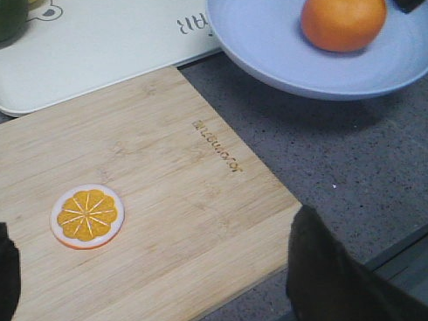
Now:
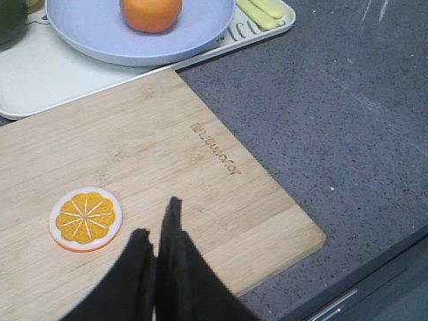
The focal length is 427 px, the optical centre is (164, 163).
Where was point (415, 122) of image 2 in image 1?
[417, 120]
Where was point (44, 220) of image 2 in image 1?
[46, 218]
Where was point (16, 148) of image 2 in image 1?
[17, 145]
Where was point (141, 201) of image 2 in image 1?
[142, 198]
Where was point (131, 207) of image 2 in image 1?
[133, 205]
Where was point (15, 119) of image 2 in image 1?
[16, 116]
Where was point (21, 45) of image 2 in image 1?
[22, 41]
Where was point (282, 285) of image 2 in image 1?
[284, 283]
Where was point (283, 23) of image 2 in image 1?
hidden
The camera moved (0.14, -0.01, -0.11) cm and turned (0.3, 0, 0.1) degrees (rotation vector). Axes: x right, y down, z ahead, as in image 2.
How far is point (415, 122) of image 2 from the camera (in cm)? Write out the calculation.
Same point in image 1: (417, 120)
Lens distortion: small
With the camera's turn undone = (417, 120) rotated by (-0.3, 0, -0.1) degrees = (417, 122)
Disparity in x = 417 - 415 = 2 px, too small to triangulate
Depth by eye ≈ 42.5 cm
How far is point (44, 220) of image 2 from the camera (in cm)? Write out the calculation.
Same point in image 1: (46, 218)
Lens distortion: small
With the camera's turn undone = (46, 218) rotated by (-0.3, 0, -0.1) degrees = (46, 220)
Disparity in x = 46 - 44 = 2 px, too small to triangulate
Depth by eye ≈ 34.0 cm
